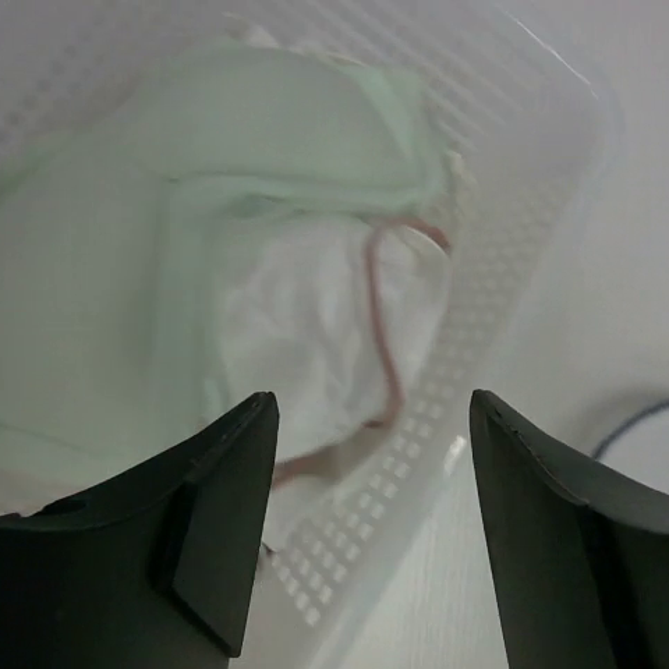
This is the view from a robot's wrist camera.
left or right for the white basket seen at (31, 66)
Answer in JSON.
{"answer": "left"}
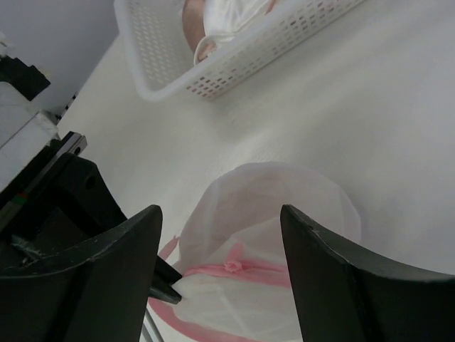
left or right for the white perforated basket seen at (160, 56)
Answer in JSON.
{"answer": "left"}
